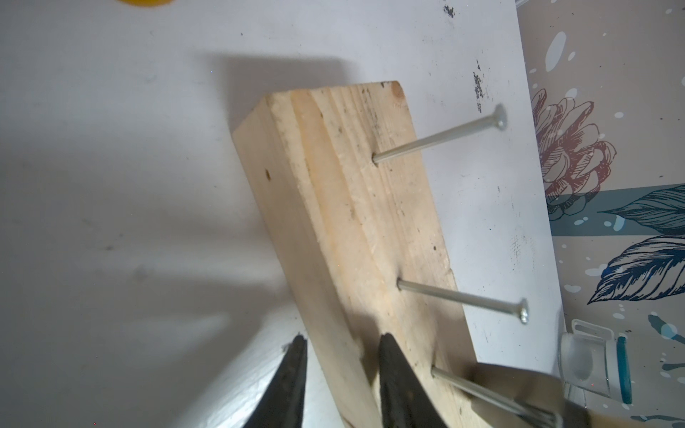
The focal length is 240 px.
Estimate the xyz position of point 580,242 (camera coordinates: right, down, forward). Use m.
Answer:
(0.514, 0.066, 0.516)

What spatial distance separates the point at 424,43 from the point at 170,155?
23.6cm

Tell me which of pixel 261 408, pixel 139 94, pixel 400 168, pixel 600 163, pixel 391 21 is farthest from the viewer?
pixel 600 163

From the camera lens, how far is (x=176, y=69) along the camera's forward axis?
0.307 feet

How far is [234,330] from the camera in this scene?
0.327ft

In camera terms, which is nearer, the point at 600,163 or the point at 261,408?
the point at 261,408

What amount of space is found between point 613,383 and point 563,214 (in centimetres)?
29.5

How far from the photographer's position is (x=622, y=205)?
458mm

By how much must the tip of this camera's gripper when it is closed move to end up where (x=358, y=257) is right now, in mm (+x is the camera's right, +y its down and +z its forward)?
(7, -33, -1)

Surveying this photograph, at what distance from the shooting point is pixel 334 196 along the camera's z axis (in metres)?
0.091

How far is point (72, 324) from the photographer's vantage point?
0.071m

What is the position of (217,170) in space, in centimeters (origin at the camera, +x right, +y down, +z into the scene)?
(-5.1, -1.5, 10.0)

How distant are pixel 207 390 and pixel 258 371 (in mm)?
20

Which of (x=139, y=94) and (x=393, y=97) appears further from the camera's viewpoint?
(x=393, y=97)

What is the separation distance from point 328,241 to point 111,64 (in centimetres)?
9.3

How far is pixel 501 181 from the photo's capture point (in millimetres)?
332

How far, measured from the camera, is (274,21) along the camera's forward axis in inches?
4.87

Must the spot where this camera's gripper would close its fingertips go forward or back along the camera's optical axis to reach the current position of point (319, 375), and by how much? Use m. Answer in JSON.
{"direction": "forward", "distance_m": 0.028}

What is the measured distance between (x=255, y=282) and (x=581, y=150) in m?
0.670

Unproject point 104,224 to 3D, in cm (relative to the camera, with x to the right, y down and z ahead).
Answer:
(-7.6, 0.4, 7.7)

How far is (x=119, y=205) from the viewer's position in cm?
8.0

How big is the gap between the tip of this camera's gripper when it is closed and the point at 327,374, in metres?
0.036

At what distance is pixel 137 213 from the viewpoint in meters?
0.083

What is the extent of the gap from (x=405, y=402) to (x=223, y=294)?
7.5 cm

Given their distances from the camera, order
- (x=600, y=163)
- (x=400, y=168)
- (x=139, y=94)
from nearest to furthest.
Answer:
(x=139, y=94) → (x=400, y=168) → (x=600, y=163)

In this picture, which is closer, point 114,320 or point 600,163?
point 114,320

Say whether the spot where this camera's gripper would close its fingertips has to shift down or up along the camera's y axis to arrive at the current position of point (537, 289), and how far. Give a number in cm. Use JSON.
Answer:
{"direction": "down", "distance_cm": 7.3}
